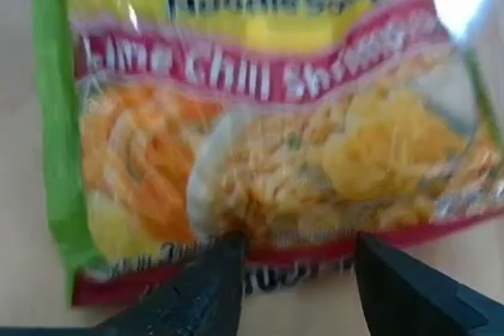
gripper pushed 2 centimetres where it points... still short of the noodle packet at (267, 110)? Nope
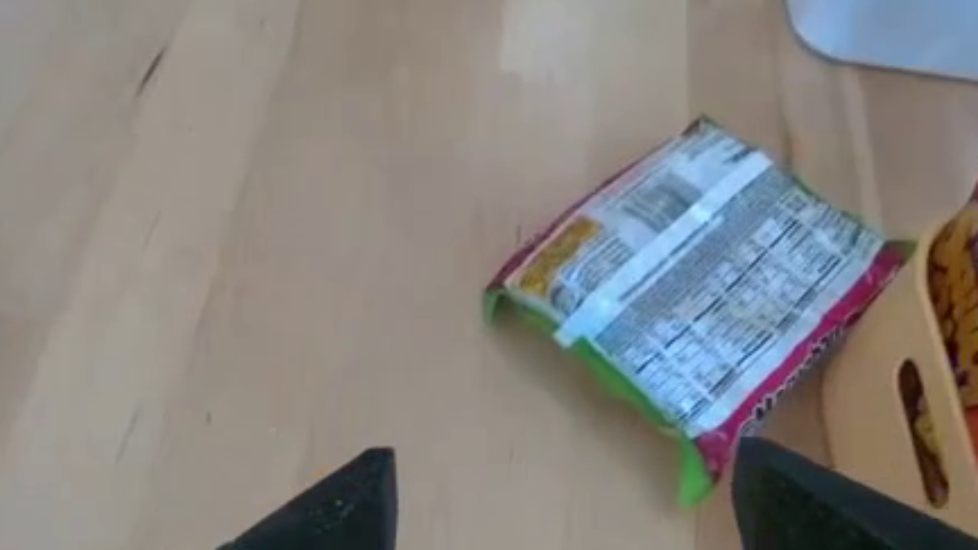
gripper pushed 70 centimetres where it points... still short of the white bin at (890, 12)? Nope
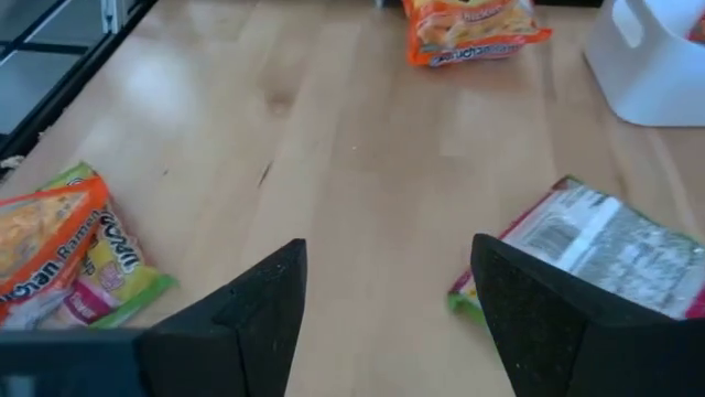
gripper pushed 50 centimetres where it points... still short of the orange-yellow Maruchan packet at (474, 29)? Nope
